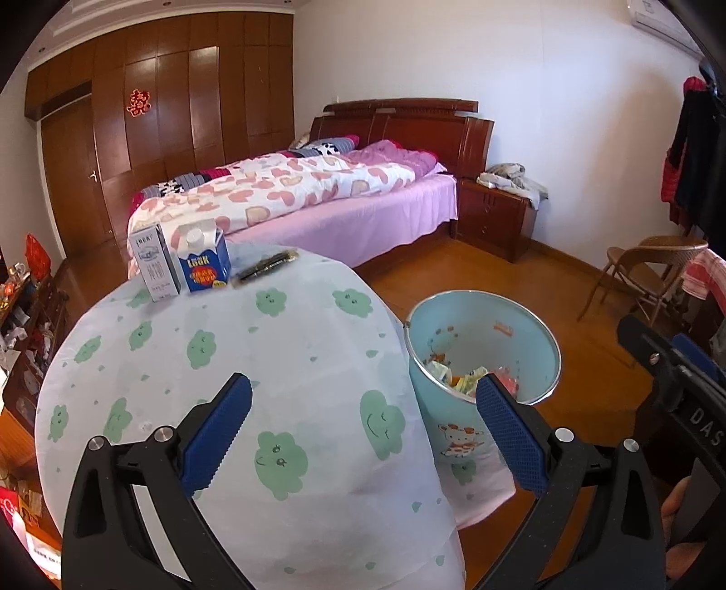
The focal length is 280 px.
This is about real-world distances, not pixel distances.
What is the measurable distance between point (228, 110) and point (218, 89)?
0.34m

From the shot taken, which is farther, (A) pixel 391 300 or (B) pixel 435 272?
(B) pixel 435 272

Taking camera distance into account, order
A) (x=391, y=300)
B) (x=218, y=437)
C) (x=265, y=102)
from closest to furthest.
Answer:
1. (x=218, y=437)
2. (x=391, y=300)
3. (x=265, y=102)

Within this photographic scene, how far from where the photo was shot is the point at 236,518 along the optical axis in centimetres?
15.1

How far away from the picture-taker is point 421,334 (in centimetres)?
42.7

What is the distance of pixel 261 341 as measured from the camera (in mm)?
328

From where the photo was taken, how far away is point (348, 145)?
2.29m

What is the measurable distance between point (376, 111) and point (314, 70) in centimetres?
139.4

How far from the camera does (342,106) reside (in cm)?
250.9

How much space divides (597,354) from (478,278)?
33.64 inches

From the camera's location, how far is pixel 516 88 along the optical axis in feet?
4.62

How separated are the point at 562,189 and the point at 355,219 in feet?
5.21

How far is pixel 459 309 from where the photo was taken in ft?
1.46

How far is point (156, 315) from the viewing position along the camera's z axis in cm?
36.6

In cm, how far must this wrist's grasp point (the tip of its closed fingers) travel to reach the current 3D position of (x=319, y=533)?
14.4

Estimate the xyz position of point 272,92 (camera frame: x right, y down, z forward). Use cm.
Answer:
(-121.7, -276.5, 286.2)

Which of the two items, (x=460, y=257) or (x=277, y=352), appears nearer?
(x=277, y=352)

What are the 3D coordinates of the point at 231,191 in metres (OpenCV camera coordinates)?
(-0.609, -0.497, 1.129)

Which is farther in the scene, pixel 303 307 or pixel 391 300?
pixel 391 300

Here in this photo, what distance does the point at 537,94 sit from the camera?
1.32 metres

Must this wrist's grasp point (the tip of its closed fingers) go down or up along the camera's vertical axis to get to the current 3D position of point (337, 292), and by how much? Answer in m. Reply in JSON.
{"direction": "up", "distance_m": 0.044}

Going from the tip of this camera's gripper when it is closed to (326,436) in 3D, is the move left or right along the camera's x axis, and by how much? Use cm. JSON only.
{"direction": "left", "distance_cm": 3.2}

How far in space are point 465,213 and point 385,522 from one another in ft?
6.63

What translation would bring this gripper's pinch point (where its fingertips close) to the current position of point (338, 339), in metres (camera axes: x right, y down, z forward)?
(-0.029, 0.013, 0.191)

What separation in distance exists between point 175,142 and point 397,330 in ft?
11.55

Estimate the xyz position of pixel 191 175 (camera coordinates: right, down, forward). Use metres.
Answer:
(-1.294, -0.927, 1.678)

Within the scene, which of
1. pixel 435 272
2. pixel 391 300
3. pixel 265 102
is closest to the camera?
pixel 391 300
